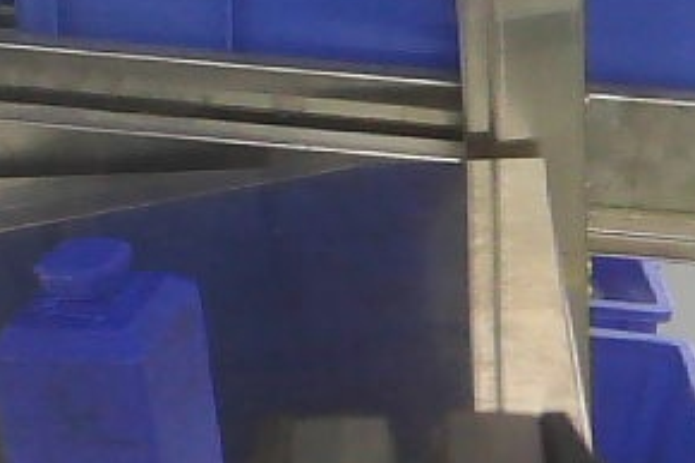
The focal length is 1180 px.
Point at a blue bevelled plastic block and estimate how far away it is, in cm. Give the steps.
Position in the image: (99, 368)
Edge pixels: (2, 422), (211, 394)
Size in the image = √((211 - 2)² + (422 - 394)²) = 211 px
Actual size ≈ 5.5 cm
Depth = focal length · actual size / size in the image = 1180 · 5.5 / 211 = 30.8 cm
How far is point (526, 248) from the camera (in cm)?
50.8
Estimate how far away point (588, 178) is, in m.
0.670
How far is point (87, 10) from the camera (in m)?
0.671
